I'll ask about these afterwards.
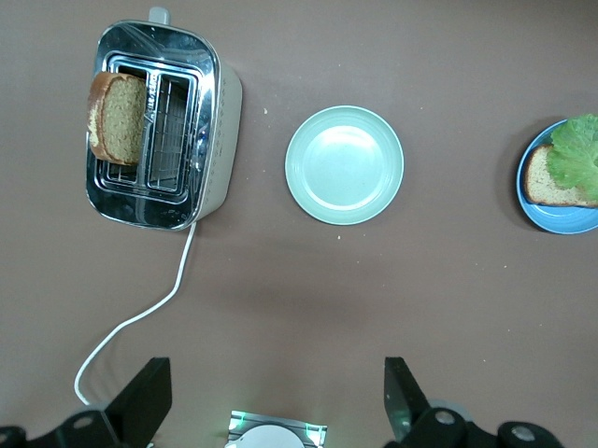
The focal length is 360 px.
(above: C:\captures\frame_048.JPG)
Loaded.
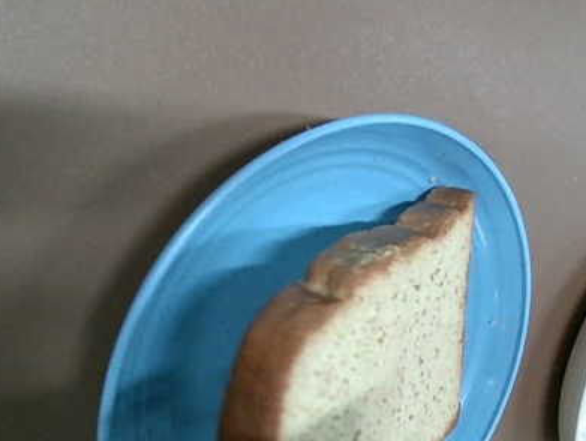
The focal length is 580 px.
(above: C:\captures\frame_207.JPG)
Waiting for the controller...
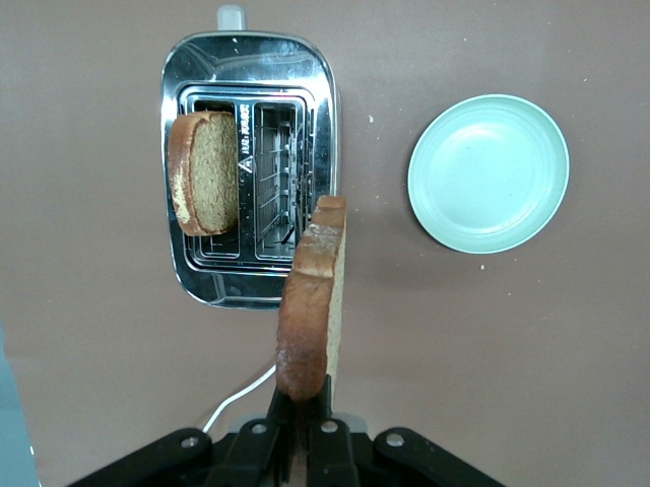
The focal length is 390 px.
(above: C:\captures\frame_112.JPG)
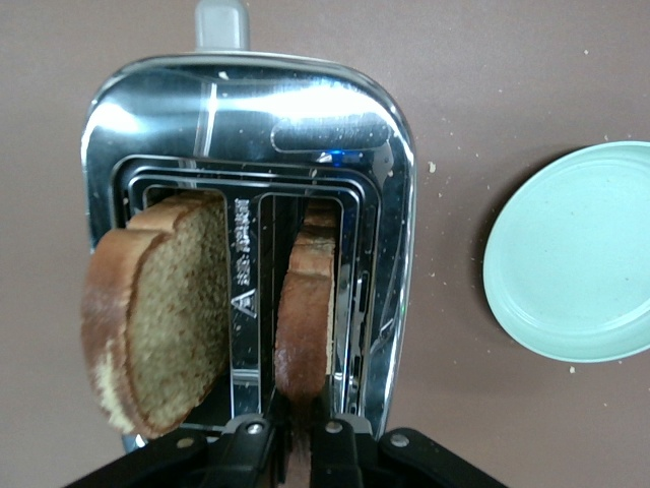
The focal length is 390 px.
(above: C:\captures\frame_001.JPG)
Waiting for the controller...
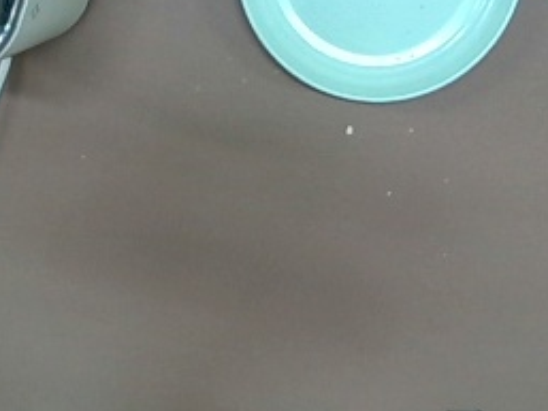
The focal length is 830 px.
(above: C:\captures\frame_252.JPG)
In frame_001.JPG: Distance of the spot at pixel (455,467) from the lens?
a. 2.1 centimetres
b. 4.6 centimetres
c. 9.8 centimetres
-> c
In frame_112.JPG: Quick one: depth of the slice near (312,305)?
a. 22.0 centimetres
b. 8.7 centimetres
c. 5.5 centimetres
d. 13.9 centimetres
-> d
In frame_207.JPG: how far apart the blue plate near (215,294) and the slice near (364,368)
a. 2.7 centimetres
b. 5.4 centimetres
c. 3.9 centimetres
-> b
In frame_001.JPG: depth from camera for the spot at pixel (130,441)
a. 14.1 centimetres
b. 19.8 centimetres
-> b
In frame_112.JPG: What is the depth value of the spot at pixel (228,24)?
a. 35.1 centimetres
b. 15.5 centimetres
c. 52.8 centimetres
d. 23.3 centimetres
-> a
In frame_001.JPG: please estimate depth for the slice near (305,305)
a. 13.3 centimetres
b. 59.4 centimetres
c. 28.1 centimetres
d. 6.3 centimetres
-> a
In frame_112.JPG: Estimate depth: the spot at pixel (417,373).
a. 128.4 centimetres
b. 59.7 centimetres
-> b
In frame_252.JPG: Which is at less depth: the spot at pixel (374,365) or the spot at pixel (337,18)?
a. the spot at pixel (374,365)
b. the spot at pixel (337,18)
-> b
